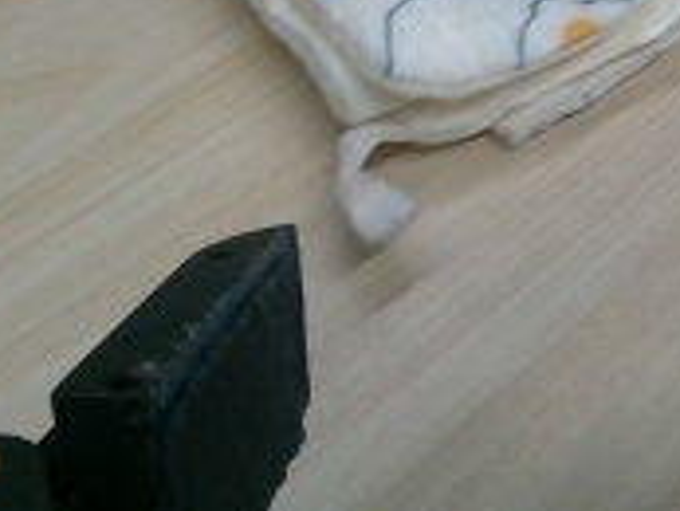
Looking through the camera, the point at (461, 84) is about 6.0 inches away.
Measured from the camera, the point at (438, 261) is 5.9 inches away.
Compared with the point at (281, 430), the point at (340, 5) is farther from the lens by 2.7 inches.
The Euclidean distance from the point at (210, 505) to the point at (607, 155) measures 4.5 inches.
